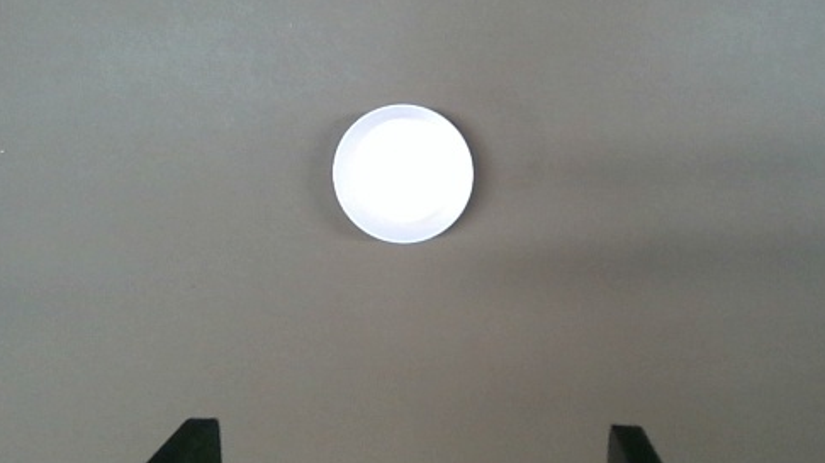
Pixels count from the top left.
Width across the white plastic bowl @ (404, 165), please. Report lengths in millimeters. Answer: Approx. 121 millimeters.
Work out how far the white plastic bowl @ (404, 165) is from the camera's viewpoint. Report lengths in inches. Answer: Approx. 23.5 inches.
